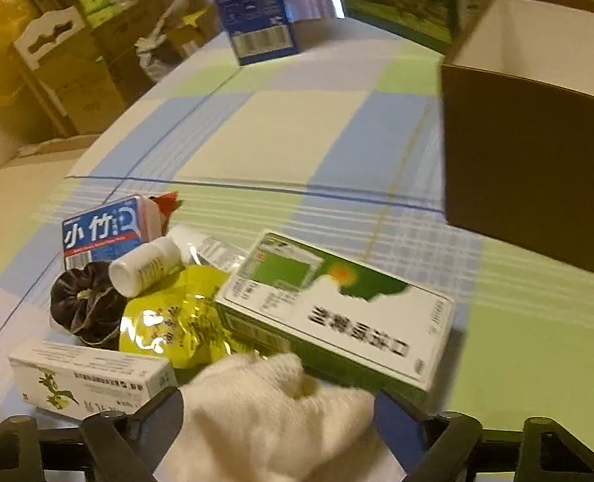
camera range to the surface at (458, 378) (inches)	8.0
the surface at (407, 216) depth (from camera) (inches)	11.6
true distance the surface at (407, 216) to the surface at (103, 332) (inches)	9.0
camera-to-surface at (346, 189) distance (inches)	13.0
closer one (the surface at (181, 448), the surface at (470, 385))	surface at (181, 448)
